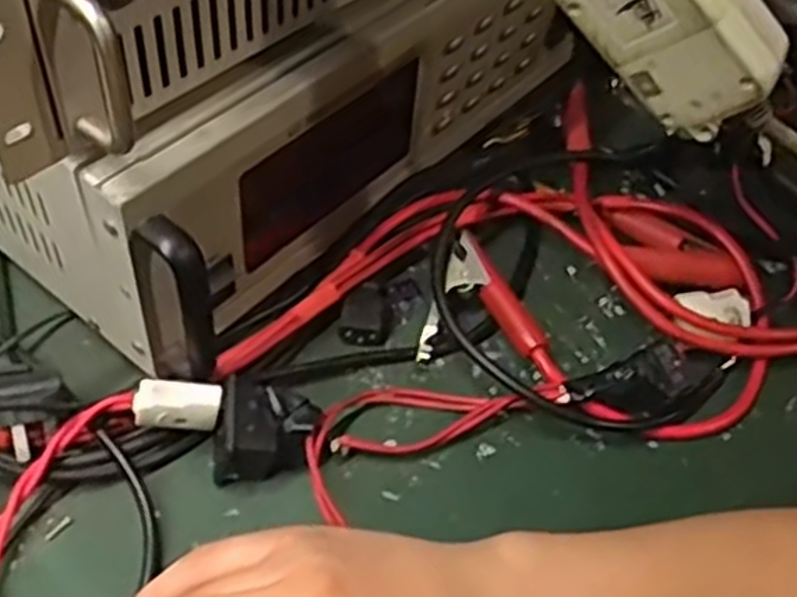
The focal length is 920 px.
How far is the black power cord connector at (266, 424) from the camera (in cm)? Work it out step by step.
Edges: (245, 376), (245, 482)
True size ≈ 5.1 cm
Size in the image = 482 − 376 = 106 px
Distance = focal length × true size ÷ size in the image = 920 × 5.1 ÷ 106 = 44.3 cm
